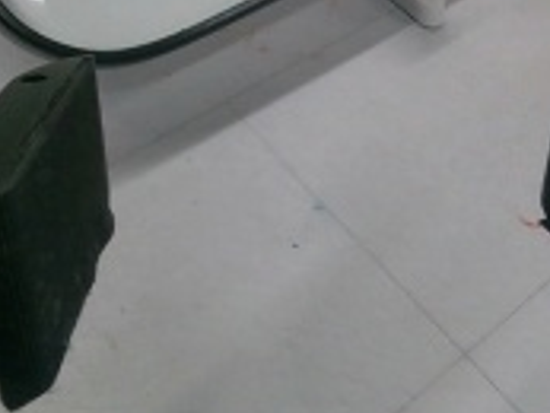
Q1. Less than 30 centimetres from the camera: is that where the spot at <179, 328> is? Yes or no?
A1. Yes.

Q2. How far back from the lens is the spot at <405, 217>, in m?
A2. Looks like 0.175 metres.

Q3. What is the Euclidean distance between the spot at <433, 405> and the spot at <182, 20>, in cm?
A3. About 10.5 centimetres.

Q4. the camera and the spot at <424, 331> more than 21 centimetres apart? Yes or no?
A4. No.

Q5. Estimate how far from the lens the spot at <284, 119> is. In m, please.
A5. Close to 0.191 metres.

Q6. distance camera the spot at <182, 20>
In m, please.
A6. Its depth is about 0.165 metres.

